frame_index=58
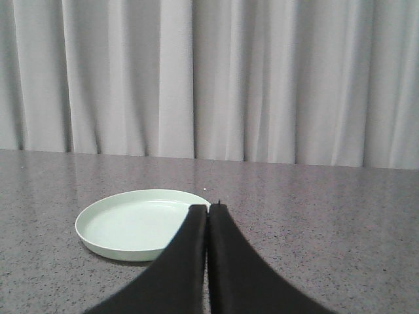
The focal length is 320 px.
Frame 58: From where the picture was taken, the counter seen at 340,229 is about forty-six centimetres away.
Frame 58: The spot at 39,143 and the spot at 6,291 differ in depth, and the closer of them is the spot at 6,291.
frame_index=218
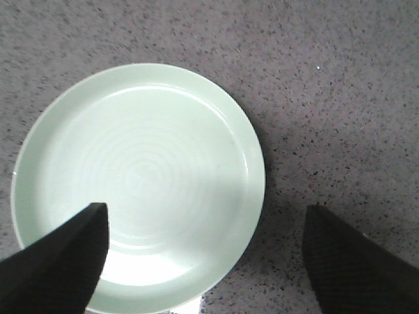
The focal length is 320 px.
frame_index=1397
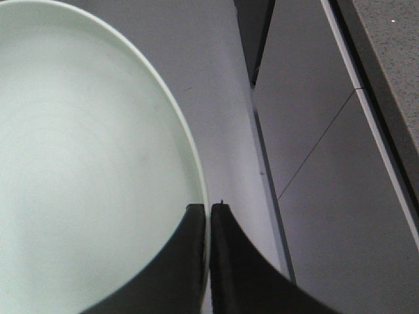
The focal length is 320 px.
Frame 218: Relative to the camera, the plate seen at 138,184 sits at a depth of twenty-six centimetres.
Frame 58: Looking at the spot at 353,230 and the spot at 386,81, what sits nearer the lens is the spot at 353,230.
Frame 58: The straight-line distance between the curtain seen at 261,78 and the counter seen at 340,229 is forty-four centimetres.
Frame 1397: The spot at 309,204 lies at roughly seventy-nine centimetres from the camera.
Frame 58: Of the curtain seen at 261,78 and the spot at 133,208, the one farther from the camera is the curtain seen at 261,78.
